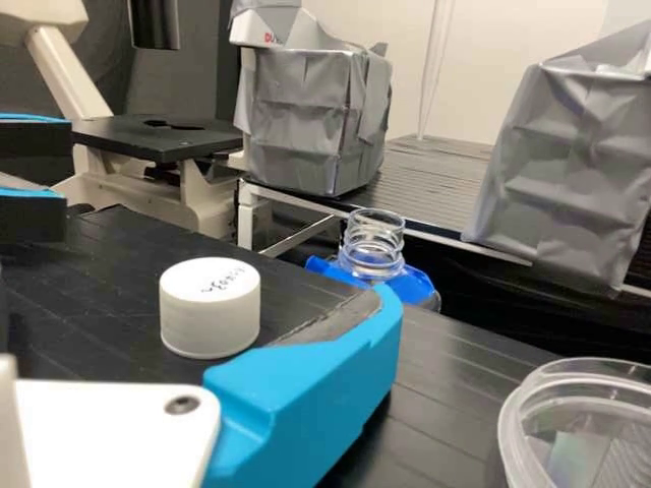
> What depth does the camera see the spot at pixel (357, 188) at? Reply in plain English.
About 42.0 centimeters.
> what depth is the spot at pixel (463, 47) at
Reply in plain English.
The camera is 76.3 centimeters from the spot at pixel (463, 47).
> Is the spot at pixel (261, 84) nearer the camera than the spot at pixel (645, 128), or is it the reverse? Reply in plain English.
The spot at pixel (645, 128) sits closer.
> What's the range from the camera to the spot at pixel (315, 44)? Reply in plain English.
Looks like 39.3 centimeters.
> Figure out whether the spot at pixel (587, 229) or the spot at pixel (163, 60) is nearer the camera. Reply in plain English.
That would be the spot at pixel (587, 229).
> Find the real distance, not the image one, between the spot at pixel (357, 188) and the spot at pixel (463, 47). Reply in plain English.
49.0 centimeters or so.
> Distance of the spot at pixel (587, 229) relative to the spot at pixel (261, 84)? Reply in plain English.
Straight line: 26.2 centimeters.
